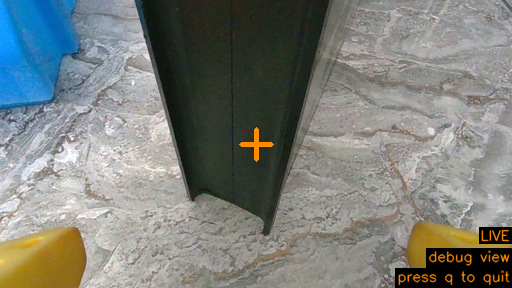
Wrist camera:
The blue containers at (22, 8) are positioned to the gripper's left.
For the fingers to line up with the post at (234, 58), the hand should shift three millimetres left.
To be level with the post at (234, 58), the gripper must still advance ten millimetres.
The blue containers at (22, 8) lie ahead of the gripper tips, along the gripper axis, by ninety-six millimetres.
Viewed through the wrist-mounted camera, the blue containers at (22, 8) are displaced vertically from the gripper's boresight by fifty-three millimetres up.
